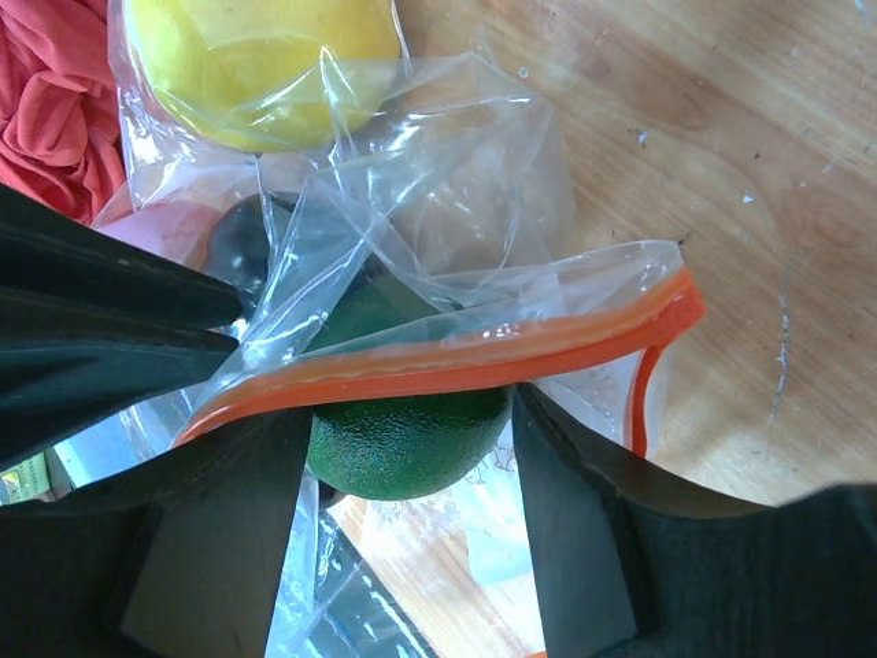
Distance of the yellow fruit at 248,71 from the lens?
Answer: 153 millimeters
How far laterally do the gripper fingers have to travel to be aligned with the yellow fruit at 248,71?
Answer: left 47 millimeters
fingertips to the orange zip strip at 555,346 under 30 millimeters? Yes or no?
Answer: no
